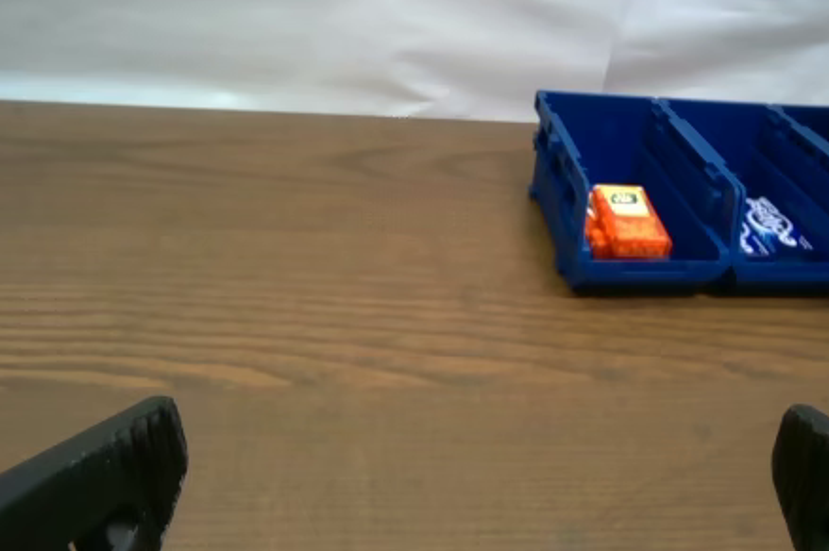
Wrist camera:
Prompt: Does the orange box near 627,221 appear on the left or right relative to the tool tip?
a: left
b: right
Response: b

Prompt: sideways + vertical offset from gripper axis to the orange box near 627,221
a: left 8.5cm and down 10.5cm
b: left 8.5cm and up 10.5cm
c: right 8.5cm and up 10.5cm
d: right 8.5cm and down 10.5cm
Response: d

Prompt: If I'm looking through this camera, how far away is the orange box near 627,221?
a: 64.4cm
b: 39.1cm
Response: b

